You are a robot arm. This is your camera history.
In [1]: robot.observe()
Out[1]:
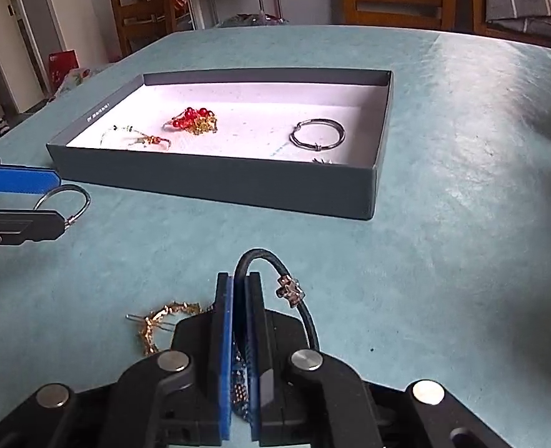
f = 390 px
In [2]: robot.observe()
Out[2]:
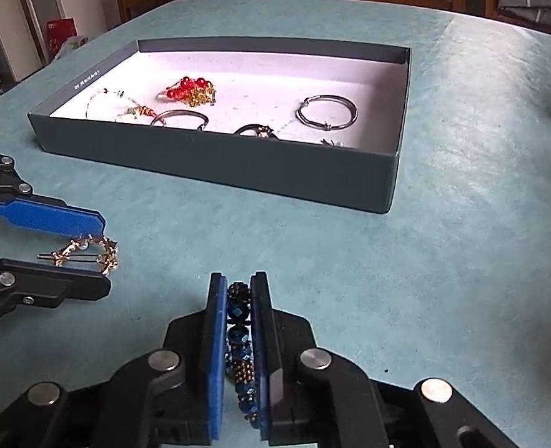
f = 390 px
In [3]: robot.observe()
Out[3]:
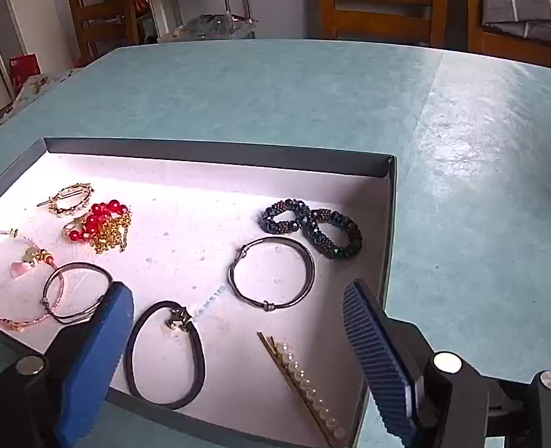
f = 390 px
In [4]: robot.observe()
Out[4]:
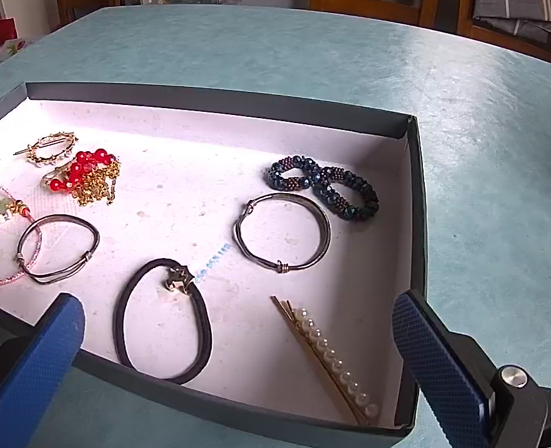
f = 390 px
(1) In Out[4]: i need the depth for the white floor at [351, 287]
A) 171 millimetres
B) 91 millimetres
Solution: A
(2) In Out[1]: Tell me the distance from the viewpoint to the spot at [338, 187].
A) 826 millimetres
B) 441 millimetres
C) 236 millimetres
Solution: C
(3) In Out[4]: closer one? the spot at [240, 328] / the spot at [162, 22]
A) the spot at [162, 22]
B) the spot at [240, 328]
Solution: B
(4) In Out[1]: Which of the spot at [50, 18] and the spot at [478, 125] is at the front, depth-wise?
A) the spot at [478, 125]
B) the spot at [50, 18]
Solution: A
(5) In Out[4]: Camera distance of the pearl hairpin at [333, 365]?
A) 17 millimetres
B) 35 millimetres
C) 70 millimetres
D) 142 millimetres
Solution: D
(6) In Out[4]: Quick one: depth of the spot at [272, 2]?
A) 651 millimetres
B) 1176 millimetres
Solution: B
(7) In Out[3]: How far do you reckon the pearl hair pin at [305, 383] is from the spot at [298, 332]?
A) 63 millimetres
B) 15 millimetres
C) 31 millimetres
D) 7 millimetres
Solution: C
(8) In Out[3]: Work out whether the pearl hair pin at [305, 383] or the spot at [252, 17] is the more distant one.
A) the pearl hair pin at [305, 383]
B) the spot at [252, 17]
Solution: B
